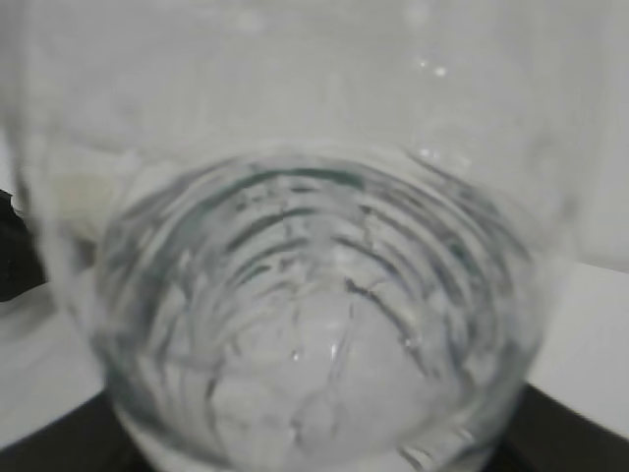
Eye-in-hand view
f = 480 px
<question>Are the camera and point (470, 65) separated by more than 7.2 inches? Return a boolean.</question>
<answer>true</answer>
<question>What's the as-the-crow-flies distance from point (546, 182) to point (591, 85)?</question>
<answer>about 3.8 inches</answer>
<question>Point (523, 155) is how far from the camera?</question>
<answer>about 17.9 inches</answer>
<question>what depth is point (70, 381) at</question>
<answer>about 13.6 inches</answer>
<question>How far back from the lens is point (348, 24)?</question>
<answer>about 17.9 inches</answer>
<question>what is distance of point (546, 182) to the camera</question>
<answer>about 18.1 inches</answer>
